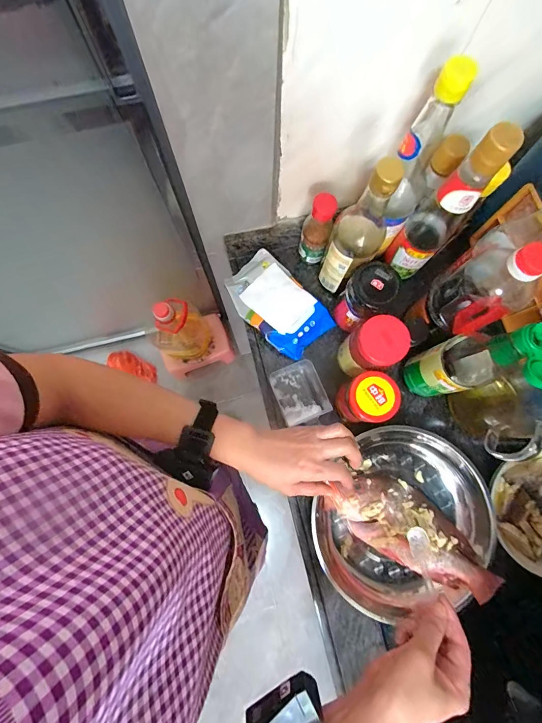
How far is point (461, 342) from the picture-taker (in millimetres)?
413

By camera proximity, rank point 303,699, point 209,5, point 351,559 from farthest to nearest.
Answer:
point 351,559 > point 303,699 > point 209,5

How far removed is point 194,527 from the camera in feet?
0.982

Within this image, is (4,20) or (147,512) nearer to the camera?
(147,512)

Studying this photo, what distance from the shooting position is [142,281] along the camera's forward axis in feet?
3.339

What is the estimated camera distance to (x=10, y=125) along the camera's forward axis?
0.456 m

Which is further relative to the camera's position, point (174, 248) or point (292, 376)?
point (174, 248)

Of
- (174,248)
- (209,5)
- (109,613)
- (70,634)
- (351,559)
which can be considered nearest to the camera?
(70,634)

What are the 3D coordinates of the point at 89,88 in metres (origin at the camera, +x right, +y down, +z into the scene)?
(-0.238, -0.358, 0.440)

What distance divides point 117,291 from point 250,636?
131.6 cm

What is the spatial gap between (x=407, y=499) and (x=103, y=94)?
700 millimetres

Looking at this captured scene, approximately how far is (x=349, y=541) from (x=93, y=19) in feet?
2.429

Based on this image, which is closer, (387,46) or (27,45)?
(387,46)

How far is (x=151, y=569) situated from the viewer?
208mm

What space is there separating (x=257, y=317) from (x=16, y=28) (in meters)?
0.424

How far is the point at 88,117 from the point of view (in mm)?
477

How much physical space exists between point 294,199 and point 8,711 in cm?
54.2

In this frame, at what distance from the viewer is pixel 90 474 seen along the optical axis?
0.239 meters

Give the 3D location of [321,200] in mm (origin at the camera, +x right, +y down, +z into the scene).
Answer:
(68, -217, 450)

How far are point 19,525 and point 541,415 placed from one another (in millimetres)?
486

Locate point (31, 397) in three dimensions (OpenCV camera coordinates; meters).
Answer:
(-0.205, 0.031, 0.287)

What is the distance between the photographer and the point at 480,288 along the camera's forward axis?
38.6cm

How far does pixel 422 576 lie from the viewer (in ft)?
1.571
